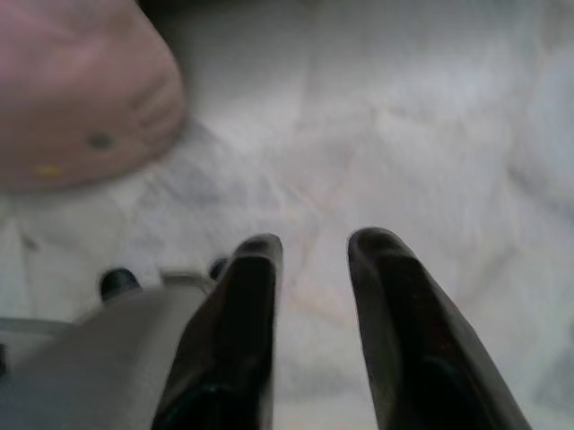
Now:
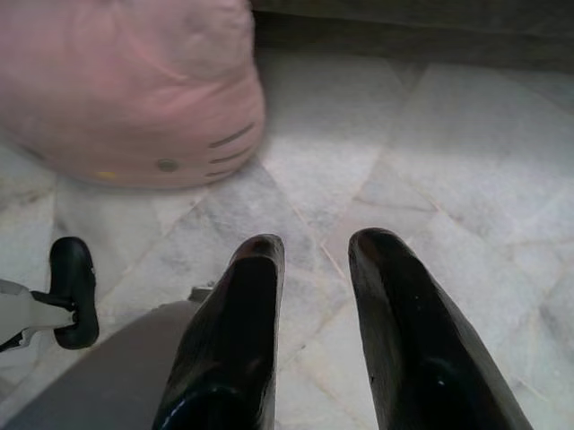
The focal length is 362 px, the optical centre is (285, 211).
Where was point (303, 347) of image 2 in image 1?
[294, 283]
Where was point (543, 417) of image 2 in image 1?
[544, 270]
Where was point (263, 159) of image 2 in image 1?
[197, 117]
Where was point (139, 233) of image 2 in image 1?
[105, 226]
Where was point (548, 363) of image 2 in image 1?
[531, 218]
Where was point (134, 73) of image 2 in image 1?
[19, 40]
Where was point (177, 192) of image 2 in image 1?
[128, 176]
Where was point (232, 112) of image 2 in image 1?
[137, 64]
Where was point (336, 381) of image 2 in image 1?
[337, 303]
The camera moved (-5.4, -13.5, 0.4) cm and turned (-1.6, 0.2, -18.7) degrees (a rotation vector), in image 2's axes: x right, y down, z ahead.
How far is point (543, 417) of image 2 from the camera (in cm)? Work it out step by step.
In image 1: (544, 270)
Lens distortion: small
Without the rotation = (544, 270) rotated by (1.6, -0.2, 18.7) degrees = (510, 339)
Parallax in y = 339 - 417 = -78 px
Pixels from centre = 339 - 211 = 128 px
Depth = (focal length * move down - pixels from centre * move ahead) / parallax = (362 * (-13.5) - 128 * 0.4) / (-78) = (-4887 - 51.2) / (-78) = -4938.2 / (-78) = 63.3 cm
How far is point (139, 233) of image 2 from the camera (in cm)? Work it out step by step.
In image 1: (105, 226)
Lens distortion: small
Without the rotation = (105, 226) rotated by (1.6, -0.2, 18.7) degrees = (110, 157)
Parallax in y = 157 - 233 = -76 px
Pixels from centre = 157 - 211 = -54 px
Depth = (focal length * move down - pixels from centre * move ahead) / parallax = (362 * (-13.5) - (-54) * 0.4) / (-76) = (-4887 - (-21.6)) / (-76) = -4865.4 / (-76) = 64.0 cm
